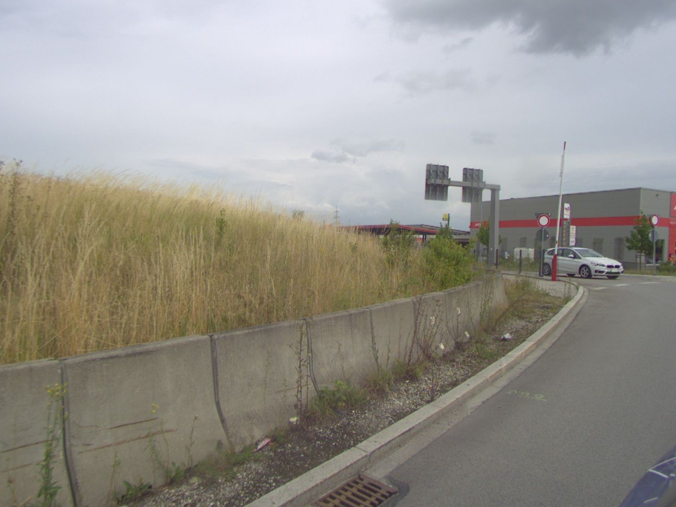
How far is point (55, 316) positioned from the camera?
10.9ft

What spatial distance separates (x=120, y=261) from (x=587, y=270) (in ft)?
76.9

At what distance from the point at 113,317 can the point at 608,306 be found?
1095 centimetres

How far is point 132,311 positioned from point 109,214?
14.2 ft

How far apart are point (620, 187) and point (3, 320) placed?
62.1 metres

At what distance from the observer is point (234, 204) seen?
1048cm

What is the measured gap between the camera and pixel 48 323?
3629mm

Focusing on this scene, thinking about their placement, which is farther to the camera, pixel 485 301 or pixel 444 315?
pixel 485 301

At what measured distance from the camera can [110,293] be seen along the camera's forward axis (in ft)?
14.0

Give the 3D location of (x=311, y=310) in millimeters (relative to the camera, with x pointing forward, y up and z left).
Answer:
(5900, -732, 365)

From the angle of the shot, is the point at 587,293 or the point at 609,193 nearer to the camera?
the point at 587,293

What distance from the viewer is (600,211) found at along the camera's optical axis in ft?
183

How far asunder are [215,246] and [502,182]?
38.1 meters

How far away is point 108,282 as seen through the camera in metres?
4.69

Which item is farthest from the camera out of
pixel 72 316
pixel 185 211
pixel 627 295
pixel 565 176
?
pixel 565 176

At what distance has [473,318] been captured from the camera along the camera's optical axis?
7.24 metres

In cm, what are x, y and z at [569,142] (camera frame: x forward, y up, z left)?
(2008, 464, -1004)

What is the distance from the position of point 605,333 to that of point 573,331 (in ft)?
1.46

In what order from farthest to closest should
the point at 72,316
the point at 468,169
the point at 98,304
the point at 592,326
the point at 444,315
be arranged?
the point at 468,169
the point at 592,326
the point at 444,315
the point at 98,304
the point at 72,316

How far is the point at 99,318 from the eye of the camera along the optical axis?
4.15 meters

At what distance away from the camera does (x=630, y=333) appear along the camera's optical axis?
7.66 meters

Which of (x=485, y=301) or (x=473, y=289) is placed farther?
(x=485, y=301)

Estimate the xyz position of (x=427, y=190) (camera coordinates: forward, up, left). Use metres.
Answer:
(39.00, 5.20, -7.65)
